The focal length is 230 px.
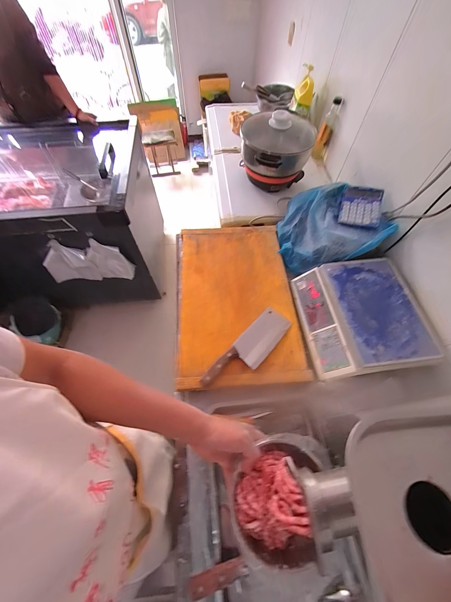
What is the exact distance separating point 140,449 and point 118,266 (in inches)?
38.33

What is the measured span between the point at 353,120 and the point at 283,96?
22.99 inches

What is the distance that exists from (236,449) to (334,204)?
0.784 metres

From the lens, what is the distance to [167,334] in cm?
184.7

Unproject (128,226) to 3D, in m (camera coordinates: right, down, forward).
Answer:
(-0.433, -0.332, 1.040)

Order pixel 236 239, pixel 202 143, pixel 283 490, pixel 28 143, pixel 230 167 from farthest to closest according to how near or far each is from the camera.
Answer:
pixel 202 143
pixel 28 143
pixel 230 167
pixel 236 239
pixel 283 490

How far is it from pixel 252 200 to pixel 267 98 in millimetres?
687

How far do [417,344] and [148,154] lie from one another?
8.423 ft

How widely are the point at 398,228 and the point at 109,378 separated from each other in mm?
884

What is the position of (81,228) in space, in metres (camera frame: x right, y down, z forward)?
(-0.622, -0.313, 1.006)

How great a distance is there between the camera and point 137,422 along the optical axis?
389 millimetres

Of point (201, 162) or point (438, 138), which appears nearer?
point (438, 138)

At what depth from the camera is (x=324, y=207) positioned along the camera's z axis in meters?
0.799

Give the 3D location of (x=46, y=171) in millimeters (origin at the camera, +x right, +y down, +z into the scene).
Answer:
(-1073, -773, 1399)

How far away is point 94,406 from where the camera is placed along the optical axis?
0.369 metres

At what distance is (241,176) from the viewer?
1050mm

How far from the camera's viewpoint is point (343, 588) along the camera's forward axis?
45.7 cm

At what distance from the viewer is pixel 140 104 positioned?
2014mm

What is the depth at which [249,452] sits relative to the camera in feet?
1.245

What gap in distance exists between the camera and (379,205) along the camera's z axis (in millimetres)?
759

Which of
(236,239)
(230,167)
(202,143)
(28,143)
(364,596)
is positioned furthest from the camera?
(202,143)

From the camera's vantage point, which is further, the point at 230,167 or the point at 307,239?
the point at 230,167

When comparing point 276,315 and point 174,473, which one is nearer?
point 174,473
